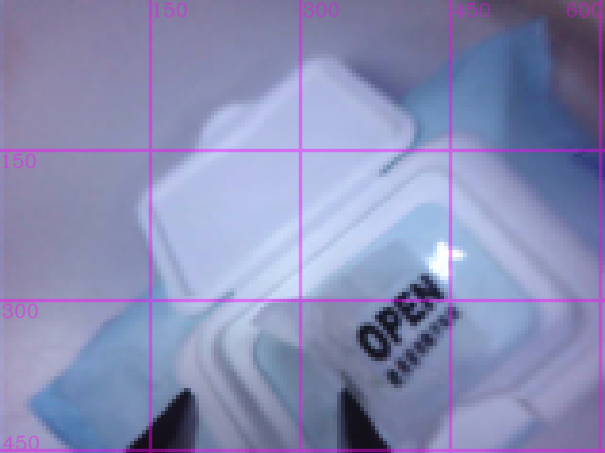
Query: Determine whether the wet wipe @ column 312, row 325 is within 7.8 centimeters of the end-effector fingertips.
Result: yes
